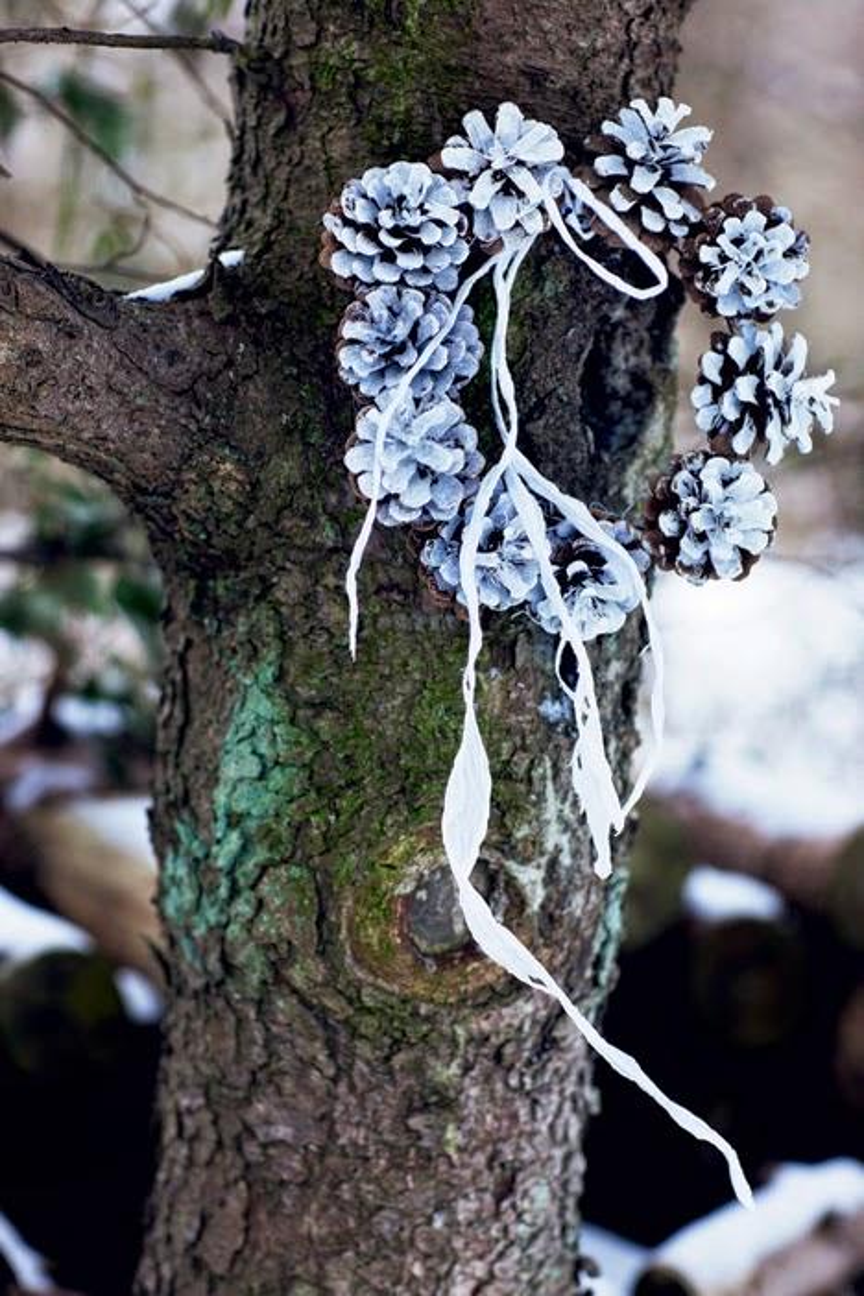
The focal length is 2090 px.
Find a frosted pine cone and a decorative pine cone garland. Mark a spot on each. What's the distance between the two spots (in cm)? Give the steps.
Frosted pine cone: at (761, 394), depth ≈ 78.7 cm
Decorative pine cone garland: at (499, 213), depth ≈ 75.4 cm
Difference in the image plane ≈ 11.7 cm
Depth difference = 78.7 − 75.4 = 3.3 cm
Distance = √(difference in the image plane² + depth difference²) = √(11.7² + 3.3²) = 12.2 cm
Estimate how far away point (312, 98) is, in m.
0.840
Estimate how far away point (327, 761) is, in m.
0.852
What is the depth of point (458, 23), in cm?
81.2
